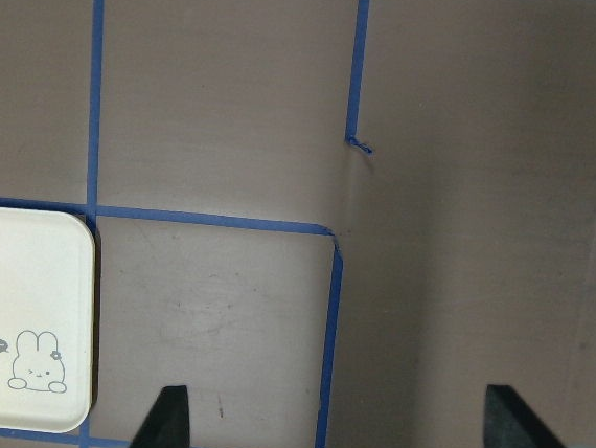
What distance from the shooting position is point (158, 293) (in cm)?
47.4

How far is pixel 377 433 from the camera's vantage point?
48.5 cm

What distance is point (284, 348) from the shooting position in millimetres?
477

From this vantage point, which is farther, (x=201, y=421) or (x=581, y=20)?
(x=201, y=421)

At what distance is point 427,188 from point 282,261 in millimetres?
152

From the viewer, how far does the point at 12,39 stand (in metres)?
0.447

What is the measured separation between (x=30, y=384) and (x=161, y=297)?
0.162 meters

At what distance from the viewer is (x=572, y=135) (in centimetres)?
44.2

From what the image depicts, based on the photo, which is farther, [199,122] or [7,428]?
[7,428]

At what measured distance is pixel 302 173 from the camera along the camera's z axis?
0.454 meters

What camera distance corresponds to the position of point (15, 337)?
483 millimetres

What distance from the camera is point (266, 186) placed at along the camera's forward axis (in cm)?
45.7

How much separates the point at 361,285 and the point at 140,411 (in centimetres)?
25.6

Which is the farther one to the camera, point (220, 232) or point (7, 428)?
point (7, 428)

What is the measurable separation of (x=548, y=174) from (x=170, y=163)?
352 millimetres

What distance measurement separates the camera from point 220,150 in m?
0.454

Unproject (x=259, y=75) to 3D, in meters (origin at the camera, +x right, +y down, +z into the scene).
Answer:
(-0.035, -0.136, 0.444)

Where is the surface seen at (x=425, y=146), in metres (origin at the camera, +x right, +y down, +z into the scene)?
(0.118, -0.072, 0.447)

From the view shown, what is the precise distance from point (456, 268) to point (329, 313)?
0.421ft

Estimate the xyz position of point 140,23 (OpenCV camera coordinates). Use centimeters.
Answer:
(-14.3, -18.2, 44.1)

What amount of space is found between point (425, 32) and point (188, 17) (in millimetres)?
214
